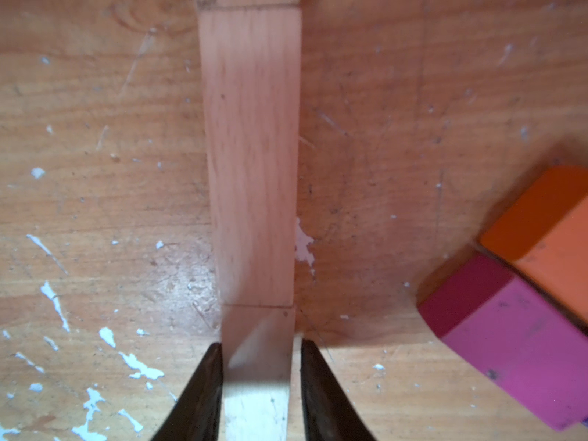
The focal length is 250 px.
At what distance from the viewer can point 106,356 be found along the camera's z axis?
101mm

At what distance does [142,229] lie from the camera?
0.084 m

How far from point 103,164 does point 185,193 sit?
0.029 meters

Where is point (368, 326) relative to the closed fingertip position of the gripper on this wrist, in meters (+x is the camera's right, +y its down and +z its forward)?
(0.040, -0.010, 0.007)

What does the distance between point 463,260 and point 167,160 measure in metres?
0.108

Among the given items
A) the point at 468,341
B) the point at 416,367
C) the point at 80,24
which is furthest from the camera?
the point at 416,367

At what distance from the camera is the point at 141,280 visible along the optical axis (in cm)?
9.0

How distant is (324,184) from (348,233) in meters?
0.019

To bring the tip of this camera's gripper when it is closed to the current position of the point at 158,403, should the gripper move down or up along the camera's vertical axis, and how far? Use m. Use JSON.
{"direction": "down", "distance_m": 0.032}

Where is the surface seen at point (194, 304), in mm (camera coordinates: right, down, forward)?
(-40, 31, 95)

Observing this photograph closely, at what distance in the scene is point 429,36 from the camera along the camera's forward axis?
73mm

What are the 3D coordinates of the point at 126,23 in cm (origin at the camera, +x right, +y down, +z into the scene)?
(-4.9, -5.4, 6.5)

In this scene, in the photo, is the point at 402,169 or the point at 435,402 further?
the point at 435,402

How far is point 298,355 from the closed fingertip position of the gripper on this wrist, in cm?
1.6

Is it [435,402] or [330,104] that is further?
[435,402]

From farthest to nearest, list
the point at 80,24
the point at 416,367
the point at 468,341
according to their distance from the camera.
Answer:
the point at 416,367 → the point at 468,341 → the point at 80,24

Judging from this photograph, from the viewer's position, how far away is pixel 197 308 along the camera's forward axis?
0.314ft

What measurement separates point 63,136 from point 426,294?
13.8 cm

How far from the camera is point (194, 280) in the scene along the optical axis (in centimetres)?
9.2

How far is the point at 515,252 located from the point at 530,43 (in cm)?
5.4

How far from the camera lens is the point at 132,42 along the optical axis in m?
0.067

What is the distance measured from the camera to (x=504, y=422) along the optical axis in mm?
121

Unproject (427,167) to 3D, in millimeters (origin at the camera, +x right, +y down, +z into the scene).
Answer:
(41, -16, 84)

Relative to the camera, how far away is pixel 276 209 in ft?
0.229

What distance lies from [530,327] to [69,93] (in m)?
0.161

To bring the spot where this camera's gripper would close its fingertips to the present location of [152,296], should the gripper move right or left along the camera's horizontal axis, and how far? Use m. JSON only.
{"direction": "left", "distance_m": 0.045}

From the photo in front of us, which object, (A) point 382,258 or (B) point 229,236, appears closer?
(B) point 229,236
